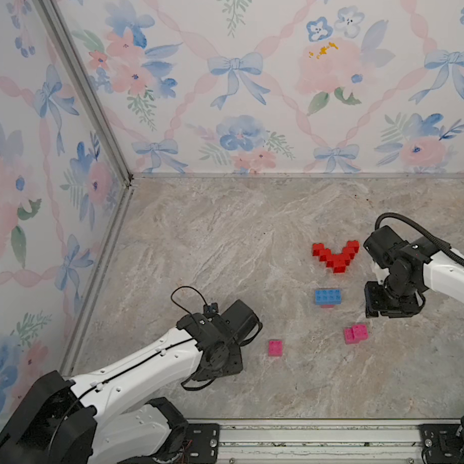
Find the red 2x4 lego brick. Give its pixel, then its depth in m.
(333, 259), 1.009 m
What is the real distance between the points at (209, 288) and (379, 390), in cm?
47.3
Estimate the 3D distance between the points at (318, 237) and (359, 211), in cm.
16.4
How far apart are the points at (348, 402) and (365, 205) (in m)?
0.57
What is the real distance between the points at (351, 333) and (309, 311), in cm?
11.9
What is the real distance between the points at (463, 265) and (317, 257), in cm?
49.8
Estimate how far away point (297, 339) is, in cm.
89.5
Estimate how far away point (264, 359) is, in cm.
86.9
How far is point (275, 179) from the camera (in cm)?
122.6
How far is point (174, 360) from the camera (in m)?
0.54
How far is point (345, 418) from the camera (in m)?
0.80
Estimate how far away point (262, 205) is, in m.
1.16
